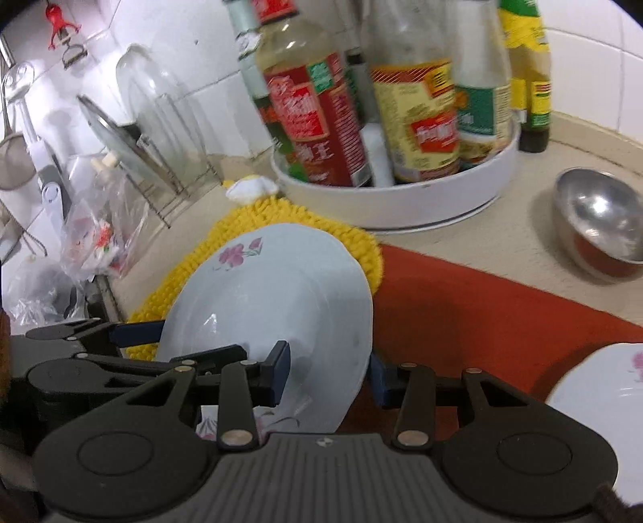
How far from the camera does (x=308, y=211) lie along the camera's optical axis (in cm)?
29.6

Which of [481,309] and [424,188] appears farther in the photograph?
[424,188]

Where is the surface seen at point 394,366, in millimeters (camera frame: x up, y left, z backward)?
(-31, -25, -104)

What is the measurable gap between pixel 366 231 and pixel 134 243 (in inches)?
13.83

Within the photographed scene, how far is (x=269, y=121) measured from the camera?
26.9 centimetres

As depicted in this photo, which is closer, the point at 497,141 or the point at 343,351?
the point at 343,351

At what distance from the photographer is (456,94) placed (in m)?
0.199

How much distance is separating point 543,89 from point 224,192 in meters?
0.477

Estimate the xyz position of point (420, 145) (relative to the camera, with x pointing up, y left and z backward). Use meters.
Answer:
(0.101, -0.072, -0.202)

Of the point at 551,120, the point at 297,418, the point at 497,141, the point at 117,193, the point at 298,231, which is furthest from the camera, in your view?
the point at 117,193

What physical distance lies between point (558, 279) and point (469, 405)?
195mm

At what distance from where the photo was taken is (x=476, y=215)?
10.16 inches

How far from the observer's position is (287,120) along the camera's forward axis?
218mm

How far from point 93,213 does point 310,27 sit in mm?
336

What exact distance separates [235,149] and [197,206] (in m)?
0.115

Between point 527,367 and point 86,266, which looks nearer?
point 527,367

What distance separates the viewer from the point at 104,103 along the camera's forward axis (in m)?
0.410

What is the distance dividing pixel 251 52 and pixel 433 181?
201 mm

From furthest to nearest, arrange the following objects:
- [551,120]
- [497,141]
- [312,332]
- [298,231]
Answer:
1. [551,120]
2. [497,141]
3. [298,231]
4. [312,332]

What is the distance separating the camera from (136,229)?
1.290ft

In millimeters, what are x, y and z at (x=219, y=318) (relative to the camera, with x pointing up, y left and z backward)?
(-26, 70, -191)

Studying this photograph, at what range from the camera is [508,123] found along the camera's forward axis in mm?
205

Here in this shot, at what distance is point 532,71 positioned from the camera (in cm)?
20.9
